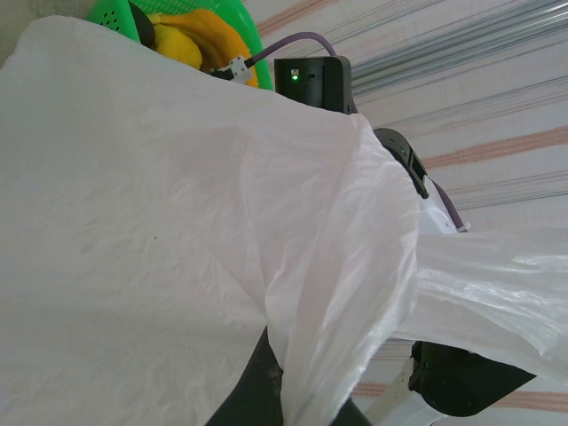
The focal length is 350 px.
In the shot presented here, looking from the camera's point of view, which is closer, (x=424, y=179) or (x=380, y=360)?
(x=424, y=179)

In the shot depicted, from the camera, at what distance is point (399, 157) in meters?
0.31

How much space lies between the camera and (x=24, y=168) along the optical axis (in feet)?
0.65

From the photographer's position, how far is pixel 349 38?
0.75 meters

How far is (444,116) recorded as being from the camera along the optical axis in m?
0.81

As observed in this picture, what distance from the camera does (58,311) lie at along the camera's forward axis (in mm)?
197

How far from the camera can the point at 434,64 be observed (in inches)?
32.12

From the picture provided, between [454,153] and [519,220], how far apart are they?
19.8 centimetres

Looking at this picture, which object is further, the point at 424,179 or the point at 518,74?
the point at 518,74

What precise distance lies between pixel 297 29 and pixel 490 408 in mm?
896

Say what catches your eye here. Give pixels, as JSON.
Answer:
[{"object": "film", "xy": [160, 248]}]

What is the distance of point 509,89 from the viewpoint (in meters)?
0.75

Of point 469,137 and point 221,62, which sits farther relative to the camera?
point 469,137

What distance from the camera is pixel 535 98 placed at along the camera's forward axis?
0.72 metres

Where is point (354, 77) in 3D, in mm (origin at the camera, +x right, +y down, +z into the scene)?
(192, -344, 890)

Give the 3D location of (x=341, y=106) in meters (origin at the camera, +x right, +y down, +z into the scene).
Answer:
(0.055, -0.095, 0.315)

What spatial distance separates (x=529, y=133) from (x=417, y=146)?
0.736 ft

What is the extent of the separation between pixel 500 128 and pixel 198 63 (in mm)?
667
